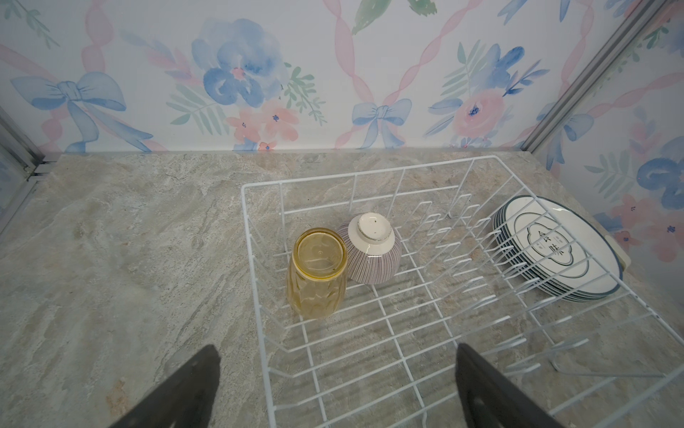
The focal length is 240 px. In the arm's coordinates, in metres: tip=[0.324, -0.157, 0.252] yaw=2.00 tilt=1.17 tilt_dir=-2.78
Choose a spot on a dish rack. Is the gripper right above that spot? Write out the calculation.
Dish rack: pixel (359, 367)
Where the gripper would land: (305, 410)
Offset right in the image ≈ 0.068 m
Offset up in the image ≈ 0.040 m
Image right, in the arm's axes = (cos(yaw), sin(yaw)) = (cos(2.00), sin(2.00)) = (-0.416, 0.909)
Image up, in the arm's axes = (-sin(yaw), cos(yaw)) = (-0.909, -0.416)
Move = offset right · image right + offset up · image up = 0.068 · (-0.416, 0.909) + 0.040 · (-0.909, -0.416) = (-0.065, 0.045) m
Target = tip + move = (0.324, -0.157) + (-0.065, 0.045) = (0.259, -0.112) m
Distance to move = √((-0.065)² + 0.045²) = 0.079 m
Lined up (within 0.02 m)? 0.079 ≥ 0.02, so no
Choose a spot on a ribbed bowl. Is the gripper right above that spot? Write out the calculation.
Ribbed bowl: pixel (369, 269)
Where the gripper would land: (305, 410)
Offset right in the image ≈ 0.076 m
Offset up in the image ≈ 0.141 m
Image right, in the arm's axes = (cos(yaw), sin(yaw)) = (cos(2.00), sin(2.00)) = (-0.416, 0.909)
Image up, in the arm's axes = (-sin(yaw), cos(yaw)) = (-0.909, -0.416)
Move = offset right · image right + offset up · image up = 0.076 · (-0.416, 0.909) + 0.141 · (-0.909, -0.416) = (-0.160, 0.010) m
Target = tip + move = (0.324, -0.157) + (-0.160, 0.010) = (0.164, -0.147) m
Distance to move = √((-0.160)² + 0.010²) = 0.160 m
Lined up (within 0.02 m)? 0.160 ≥ 0.02, so no
